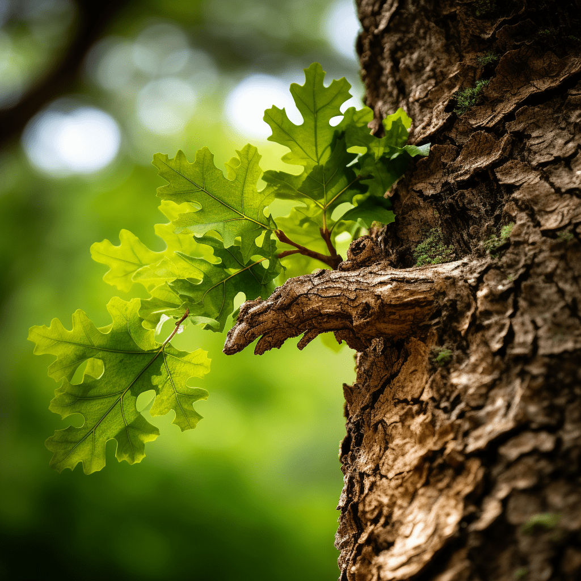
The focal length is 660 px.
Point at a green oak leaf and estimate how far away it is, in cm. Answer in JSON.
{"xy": [116, 384], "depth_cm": 41.3}
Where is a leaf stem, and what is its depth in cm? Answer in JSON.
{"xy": [308, 252], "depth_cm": 42.5}
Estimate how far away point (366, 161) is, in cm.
40.7
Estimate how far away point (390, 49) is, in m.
0.48
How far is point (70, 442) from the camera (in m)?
0.40
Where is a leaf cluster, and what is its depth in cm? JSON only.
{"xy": [218, 263], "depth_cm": 41.2}
